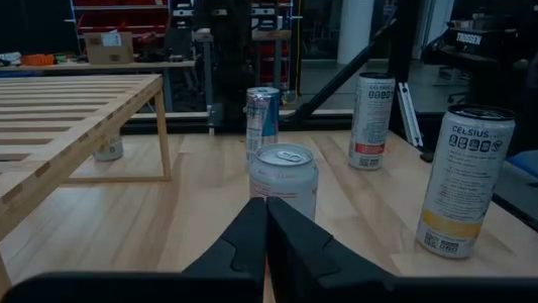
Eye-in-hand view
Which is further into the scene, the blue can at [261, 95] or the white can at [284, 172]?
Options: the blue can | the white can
the blue can
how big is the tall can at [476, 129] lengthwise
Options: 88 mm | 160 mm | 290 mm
160 mm
